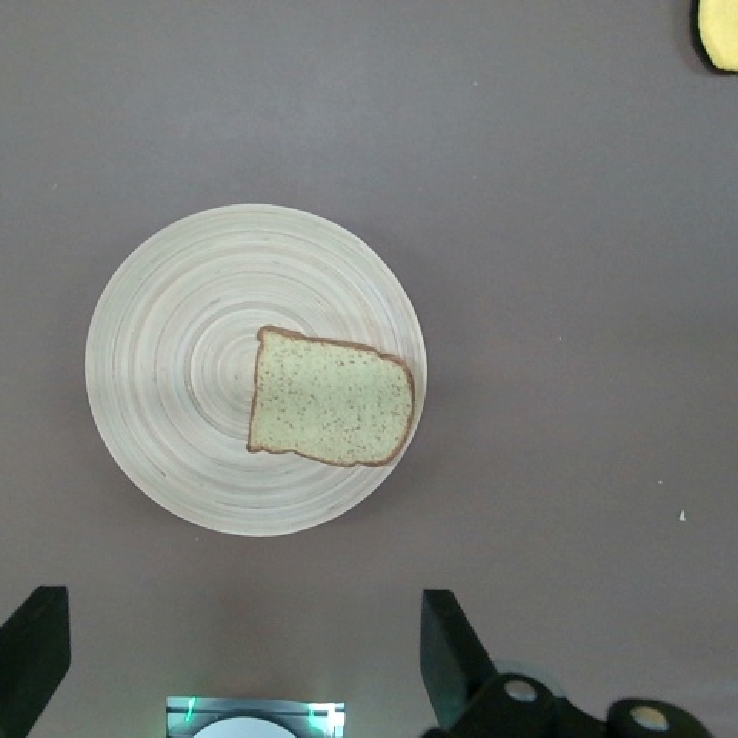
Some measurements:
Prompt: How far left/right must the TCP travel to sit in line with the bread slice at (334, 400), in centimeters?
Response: 5.1 cm right

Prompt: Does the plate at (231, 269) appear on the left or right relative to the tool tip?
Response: Left

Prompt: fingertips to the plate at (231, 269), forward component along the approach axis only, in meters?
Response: 0.361 m

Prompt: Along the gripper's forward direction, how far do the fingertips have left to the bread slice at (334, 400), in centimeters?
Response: 35.4 cm

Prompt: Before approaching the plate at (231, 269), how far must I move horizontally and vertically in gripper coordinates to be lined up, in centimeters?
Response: 3.7 cm left / 12.2 cm up

